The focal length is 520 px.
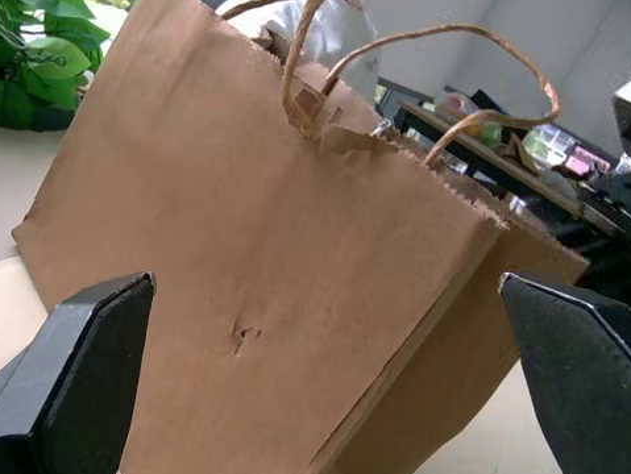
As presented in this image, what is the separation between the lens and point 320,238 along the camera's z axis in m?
0.16

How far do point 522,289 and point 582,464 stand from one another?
0.03 m

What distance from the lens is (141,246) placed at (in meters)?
0.21

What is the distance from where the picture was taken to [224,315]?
182 mm

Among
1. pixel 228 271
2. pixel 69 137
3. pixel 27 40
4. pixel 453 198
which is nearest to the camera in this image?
pixel 453 198

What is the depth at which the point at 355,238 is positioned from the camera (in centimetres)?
15.7

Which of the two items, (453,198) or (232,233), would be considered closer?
(453,198)

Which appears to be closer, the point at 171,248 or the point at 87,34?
the point at 171,248

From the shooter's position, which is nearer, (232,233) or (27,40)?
(232,233)

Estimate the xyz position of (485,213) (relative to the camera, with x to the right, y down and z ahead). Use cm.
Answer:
(4.4, -0.6, 13.6)

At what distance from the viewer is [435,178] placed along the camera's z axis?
14.5 cm

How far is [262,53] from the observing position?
0.621 ft

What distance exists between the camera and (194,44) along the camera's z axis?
0.688 ft

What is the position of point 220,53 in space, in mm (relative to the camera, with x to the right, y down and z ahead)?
(-36, -70, 201)

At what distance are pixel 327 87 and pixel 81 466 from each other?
0.465ft

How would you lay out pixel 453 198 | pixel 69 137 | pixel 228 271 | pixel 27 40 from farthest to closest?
1. pixel 27 40
2. pixel 69 137
3. pixel 228 271
4. pixel 453 198

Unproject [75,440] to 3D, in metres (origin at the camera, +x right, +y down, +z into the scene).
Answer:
(-0.031, 0.026, 0.064)

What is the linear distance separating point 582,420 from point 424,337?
0.216ft

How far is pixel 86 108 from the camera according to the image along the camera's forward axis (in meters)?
0.25

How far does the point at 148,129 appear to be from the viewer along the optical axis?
0.718 ft

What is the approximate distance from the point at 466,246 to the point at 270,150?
0.08 m

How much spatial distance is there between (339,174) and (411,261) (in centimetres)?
3.8

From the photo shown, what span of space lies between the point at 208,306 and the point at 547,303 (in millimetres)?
125
